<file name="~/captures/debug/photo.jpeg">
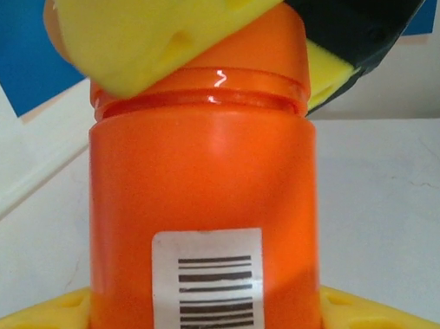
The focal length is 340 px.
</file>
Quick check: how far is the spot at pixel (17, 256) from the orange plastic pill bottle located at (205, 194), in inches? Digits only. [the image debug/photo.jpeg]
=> 20.1
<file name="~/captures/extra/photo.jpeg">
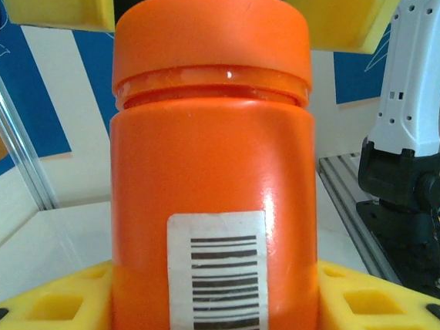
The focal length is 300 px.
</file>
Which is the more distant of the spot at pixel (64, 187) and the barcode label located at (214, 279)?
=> spot at pixel (64, 187)
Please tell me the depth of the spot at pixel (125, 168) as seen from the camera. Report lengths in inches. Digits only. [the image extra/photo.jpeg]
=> 2.5
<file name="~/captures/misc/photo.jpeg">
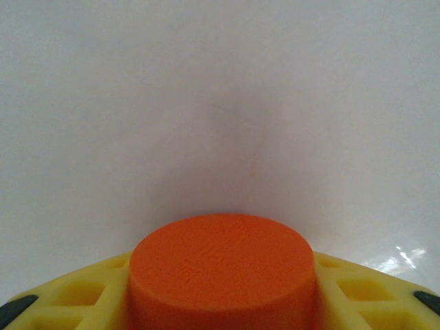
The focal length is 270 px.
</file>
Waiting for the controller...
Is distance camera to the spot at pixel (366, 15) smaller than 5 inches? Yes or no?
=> yes
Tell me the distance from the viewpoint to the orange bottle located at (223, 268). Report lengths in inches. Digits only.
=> 2.6
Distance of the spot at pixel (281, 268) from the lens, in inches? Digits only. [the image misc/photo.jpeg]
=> 2.6
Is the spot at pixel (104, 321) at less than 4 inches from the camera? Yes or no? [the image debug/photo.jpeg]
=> yes
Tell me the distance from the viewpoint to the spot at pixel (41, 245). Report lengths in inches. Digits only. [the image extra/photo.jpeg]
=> 24.4
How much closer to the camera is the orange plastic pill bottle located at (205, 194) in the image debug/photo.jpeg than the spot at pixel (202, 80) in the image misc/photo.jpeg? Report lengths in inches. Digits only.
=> 1.5
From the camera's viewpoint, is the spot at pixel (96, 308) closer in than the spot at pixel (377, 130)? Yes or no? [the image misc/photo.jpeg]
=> yes
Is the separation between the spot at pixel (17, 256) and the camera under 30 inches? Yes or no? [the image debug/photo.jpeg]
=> yes
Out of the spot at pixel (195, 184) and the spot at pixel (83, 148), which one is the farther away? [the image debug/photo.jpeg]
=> spot at pixel (83, 148)
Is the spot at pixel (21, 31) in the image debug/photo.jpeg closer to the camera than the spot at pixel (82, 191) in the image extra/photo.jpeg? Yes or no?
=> yes
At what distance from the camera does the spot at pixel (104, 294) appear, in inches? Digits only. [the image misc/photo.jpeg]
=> 2.4
